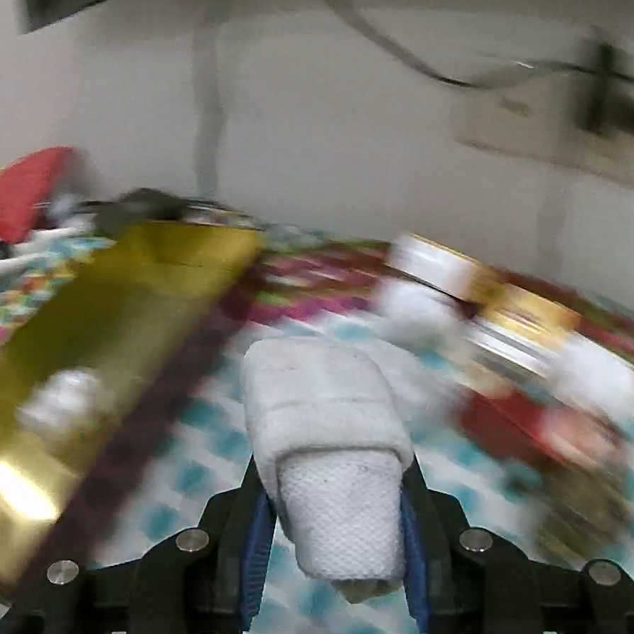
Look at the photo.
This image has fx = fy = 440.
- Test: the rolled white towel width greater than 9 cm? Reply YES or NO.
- NO
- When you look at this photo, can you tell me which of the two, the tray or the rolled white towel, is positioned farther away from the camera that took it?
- the tray
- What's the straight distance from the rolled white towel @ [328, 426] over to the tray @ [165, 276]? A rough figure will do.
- 41 cm
